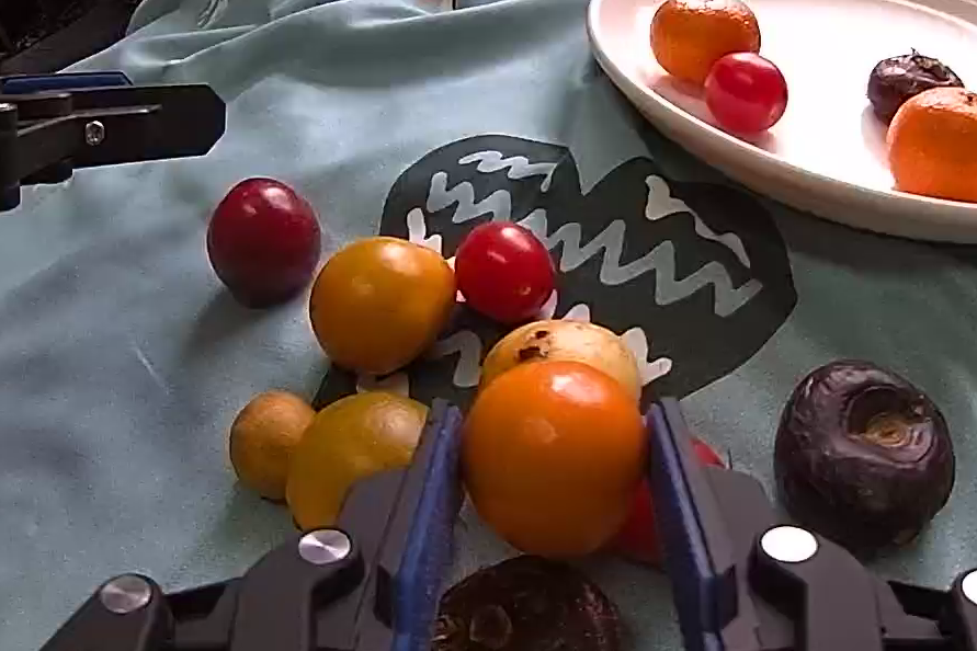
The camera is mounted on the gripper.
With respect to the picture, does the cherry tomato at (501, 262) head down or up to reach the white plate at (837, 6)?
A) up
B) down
A

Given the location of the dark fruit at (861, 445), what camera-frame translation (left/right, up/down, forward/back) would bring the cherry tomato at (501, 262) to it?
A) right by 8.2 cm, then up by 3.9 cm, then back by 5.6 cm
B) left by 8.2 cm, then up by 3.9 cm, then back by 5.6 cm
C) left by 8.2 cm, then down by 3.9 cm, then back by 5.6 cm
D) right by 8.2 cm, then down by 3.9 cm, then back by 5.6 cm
D

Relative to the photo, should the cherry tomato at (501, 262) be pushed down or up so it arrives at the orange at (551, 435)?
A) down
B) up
A

